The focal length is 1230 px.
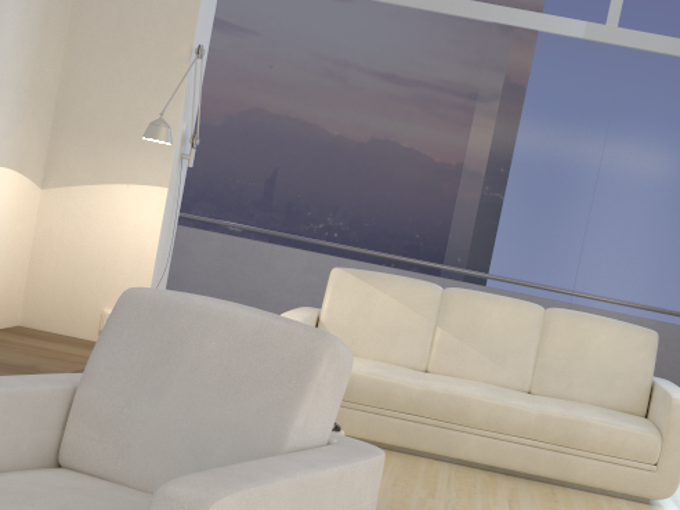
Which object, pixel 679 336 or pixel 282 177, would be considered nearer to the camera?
pixel 679 336

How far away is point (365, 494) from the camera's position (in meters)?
2.87

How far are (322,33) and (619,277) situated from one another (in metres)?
6.58

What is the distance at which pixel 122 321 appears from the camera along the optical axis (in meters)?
3.09

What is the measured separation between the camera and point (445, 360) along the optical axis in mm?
6696

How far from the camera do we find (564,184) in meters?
9.20

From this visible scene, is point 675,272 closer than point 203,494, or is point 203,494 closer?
point 203,494

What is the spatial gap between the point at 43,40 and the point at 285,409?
14.1 ft

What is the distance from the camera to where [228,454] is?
2.83 m

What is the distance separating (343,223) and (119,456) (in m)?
12.3

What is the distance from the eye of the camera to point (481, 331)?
6.71 m

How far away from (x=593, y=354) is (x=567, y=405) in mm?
466

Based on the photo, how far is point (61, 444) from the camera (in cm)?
304

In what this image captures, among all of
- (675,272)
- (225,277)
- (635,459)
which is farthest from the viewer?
(225,277)

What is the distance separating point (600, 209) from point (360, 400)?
3.67m

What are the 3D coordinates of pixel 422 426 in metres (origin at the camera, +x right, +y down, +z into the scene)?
(0.42, 0.87, 6.16)

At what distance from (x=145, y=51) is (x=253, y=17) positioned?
744 cm

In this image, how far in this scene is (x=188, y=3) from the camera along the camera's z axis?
6855 mm

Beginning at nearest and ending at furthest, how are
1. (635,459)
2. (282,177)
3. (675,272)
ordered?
(635,459)
(675,272)
(282,177)

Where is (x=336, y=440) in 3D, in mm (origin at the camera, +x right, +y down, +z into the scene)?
(-8, 455, 2987)

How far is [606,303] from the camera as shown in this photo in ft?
30.1

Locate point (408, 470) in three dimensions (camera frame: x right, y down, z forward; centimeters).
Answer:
(33, 103, 577)

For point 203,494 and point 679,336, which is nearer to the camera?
point 203,494
